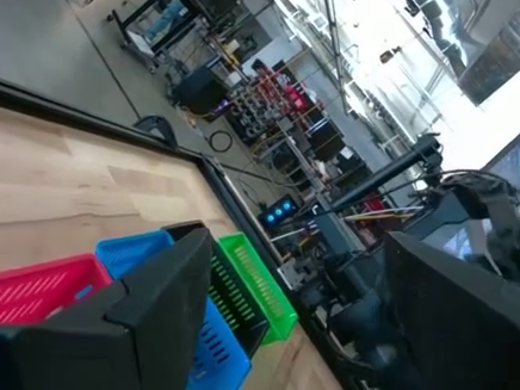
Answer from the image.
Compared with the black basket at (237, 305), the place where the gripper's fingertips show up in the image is higher.
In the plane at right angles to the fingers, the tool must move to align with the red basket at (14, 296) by 5.7 inches to the left and 2.9 inches down.
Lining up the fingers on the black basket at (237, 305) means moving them 1.6 inches to the left and 9.4 inches down.
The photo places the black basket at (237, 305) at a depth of 17.7 inches.
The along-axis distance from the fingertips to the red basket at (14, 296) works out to 3.0 inches.
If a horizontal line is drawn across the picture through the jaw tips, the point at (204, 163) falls above it.
